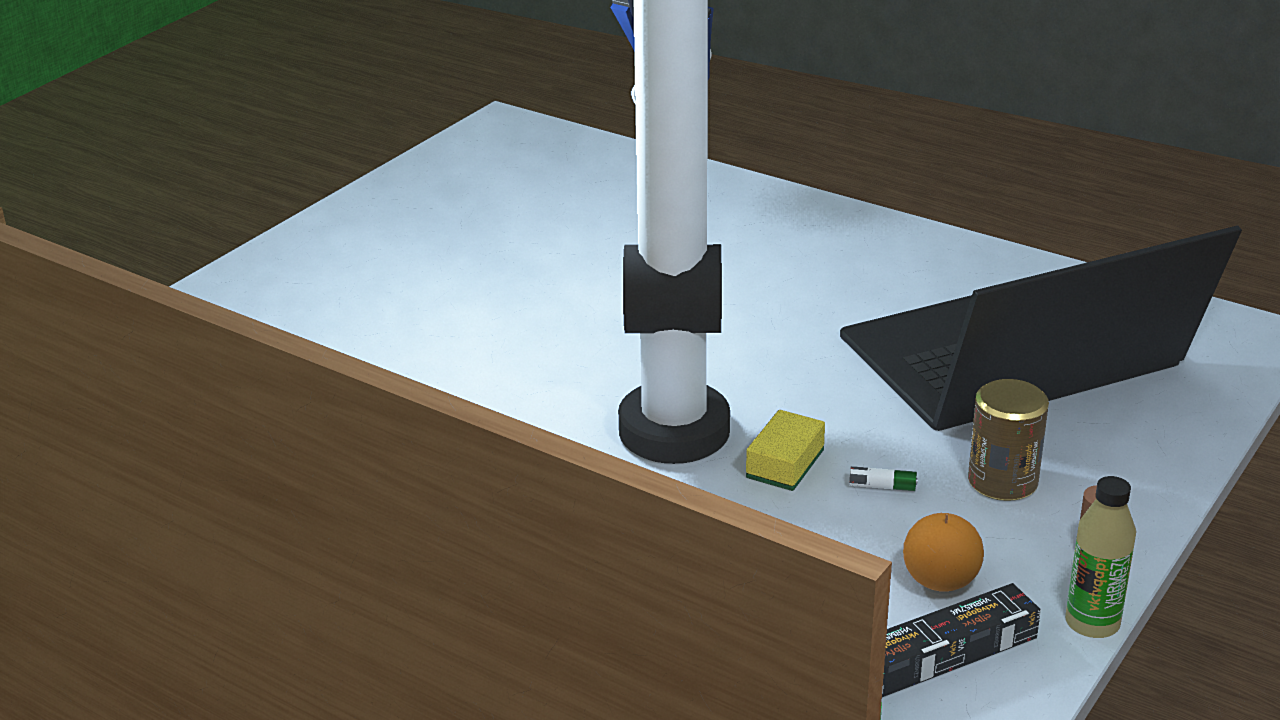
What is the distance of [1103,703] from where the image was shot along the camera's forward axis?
281.0 centimetres

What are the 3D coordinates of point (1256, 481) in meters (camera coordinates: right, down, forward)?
(1.165, 0.230, 3.303)

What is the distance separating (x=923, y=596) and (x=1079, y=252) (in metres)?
2.514

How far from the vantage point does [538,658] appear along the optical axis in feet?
3.931

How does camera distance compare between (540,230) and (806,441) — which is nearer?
(806,441)

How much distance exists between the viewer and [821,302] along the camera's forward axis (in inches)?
86.13

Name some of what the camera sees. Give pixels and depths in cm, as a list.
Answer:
- laptop (1049, 328): 188.6 cm
- box (958, 636): 160.4 cm

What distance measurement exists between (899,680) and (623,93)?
3.456 metres

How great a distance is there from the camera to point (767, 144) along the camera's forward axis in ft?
15.030

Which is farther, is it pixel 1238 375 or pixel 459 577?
pixel 1238 375

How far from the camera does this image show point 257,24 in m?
5.365

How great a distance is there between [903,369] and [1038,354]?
0.580 feet

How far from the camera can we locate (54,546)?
5.007ft

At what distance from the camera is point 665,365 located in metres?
1.863

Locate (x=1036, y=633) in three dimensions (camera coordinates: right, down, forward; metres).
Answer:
(0.374, 0.258, 1.650)

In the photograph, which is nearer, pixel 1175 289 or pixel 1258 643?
pixel 1175 289

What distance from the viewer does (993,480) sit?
5.980ft

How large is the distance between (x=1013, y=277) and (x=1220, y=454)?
0.421m
